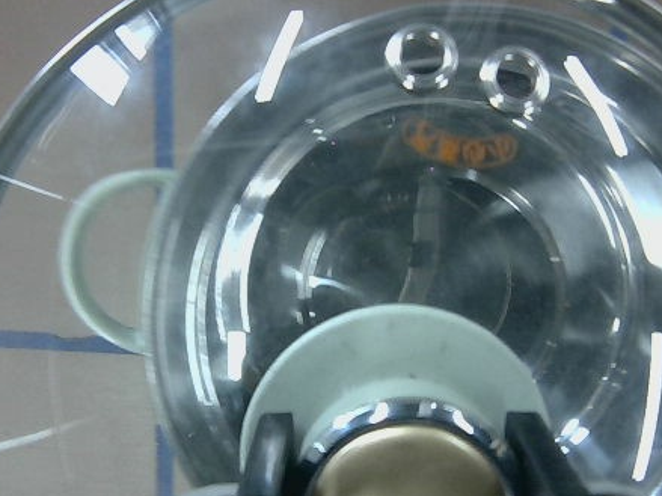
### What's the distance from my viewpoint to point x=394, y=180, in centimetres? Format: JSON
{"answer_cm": 22}

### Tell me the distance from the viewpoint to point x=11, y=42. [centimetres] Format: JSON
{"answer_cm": 38}

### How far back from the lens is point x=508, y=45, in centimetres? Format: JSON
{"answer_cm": 21}

